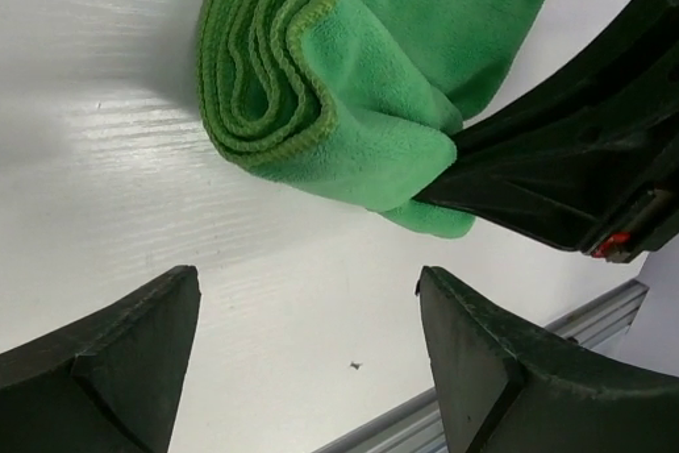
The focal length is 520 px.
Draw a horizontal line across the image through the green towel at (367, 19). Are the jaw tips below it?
yes
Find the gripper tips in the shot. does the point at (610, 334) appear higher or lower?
lower
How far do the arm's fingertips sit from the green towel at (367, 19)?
9.1 centimeters
